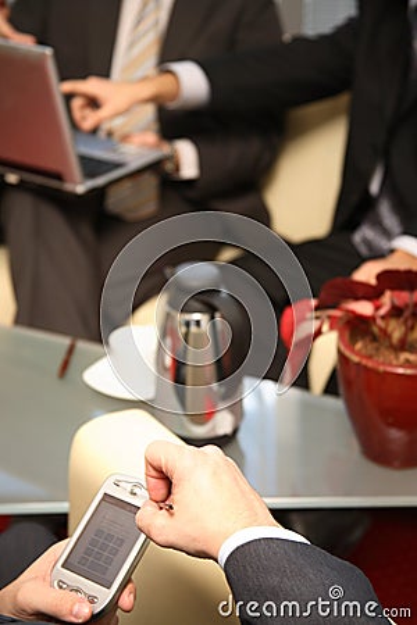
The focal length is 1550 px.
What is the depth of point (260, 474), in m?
1.859
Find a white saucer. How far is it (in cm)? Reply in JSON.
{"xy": [125, 365], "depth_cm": 181.0}
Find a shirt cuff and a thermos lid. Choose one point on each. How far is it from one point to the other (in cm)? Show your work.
Shirt cuff: at (256, 536), depth: about 130.6 cm
Thermos lid: at (192, 285), depth: about 182.6 cm
Difference in the image plane: about 22.9 cm
Depth difference = 182.6 - 130.6 = 52.0 cm
Distance = sqrt(difference in the image plane^2 + depth difference^2) = sqrt(22.9^2 + 52.0^2) = 56.8 cm
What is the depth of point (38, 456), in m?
1.903
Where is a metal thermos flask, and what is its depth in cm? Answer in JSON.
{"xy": [200, 356], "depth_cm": 180.1}
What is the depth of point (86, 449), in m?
1.623
